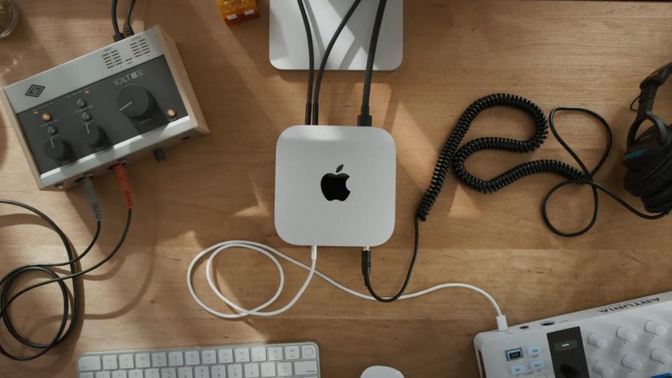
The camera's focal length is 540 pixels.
Looking at this photo, what's the depth of the white mac mini @ (335, 186)? Tell me briefly.
=> The range from the camera to the white mac mini @ (335, 186) is 57.3 centimeters.
So how far away from us is the red cable plug in this picture? Tell me briefly.
=> The distance from the camera to the red cable plug is 59.2 centimeters.
Does the white mac mini @ (335, 186) surpass 20 centimeters in width? True or false?
=> False
